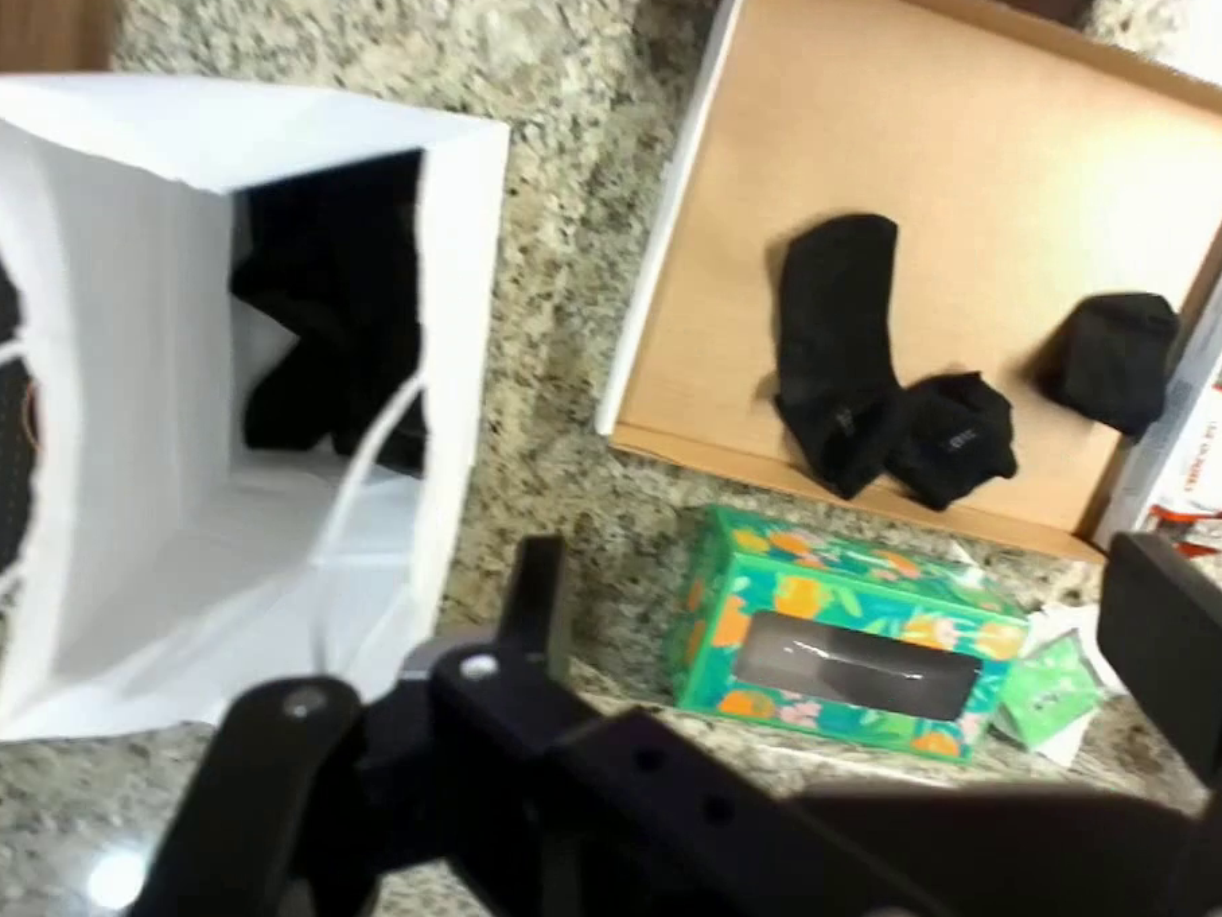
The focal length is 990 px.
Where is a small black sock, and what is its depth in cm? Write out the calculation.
Position in the image: (1102, 379)
Opposite edges: (1091, 418), (1144, 294)
Apparent size = sqrt((1144 - 1091)^2 + (418 - 294)^2) = 135 px
True size: about 9.6 cm
Depth = focal length * true size / apparent size = 990 * 9.6 / 135 = 70.4 cm
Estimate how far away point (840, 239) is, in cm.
65.1
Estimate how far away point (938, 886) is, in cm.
8.4
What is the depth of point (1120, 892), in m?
0.08
